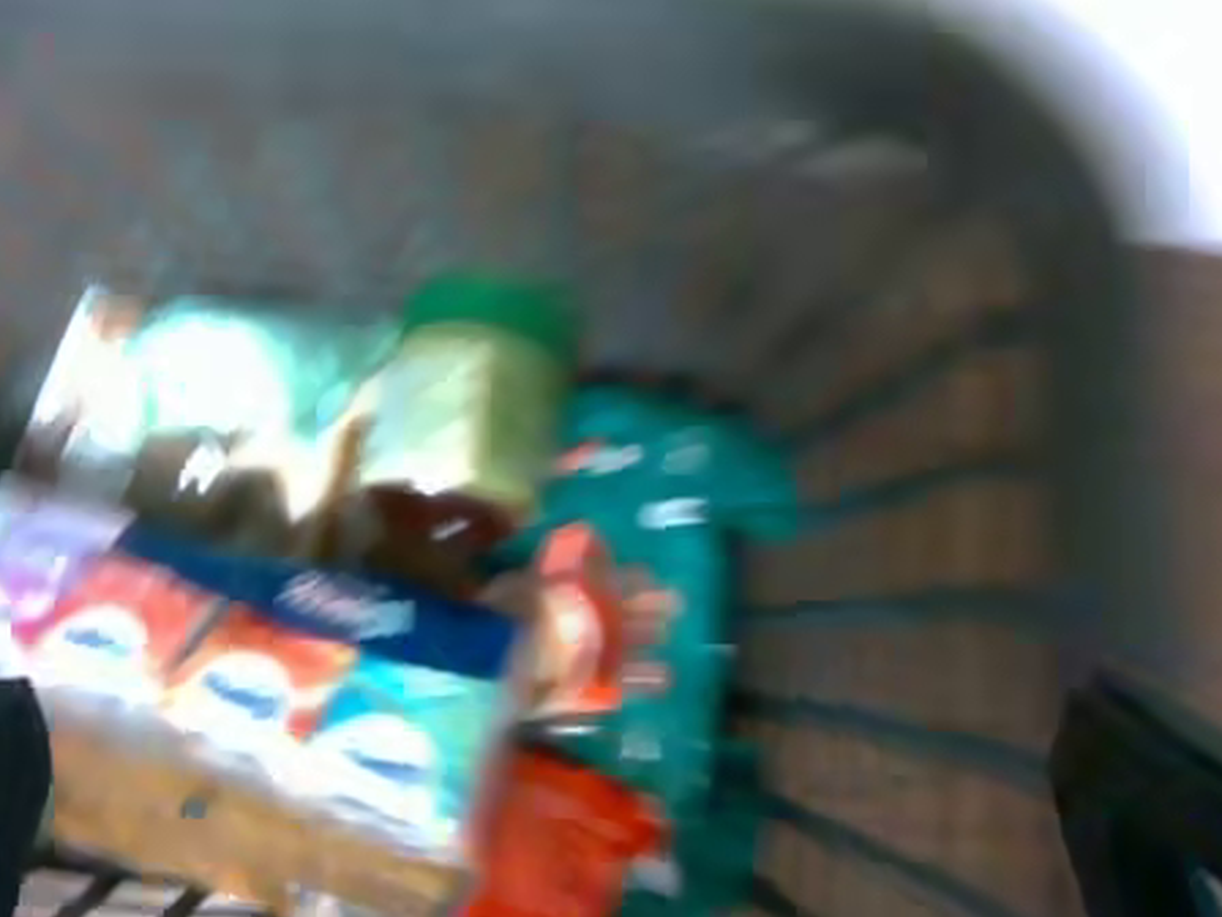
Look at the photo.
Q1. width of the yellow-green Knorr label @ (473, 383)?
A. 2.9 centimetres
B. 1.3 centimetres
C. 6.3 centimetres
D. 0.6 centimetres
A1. C.

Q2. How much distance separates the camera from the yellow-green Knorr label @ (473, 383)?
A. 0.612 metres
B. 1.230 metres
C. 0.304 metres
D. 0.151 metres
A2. C.

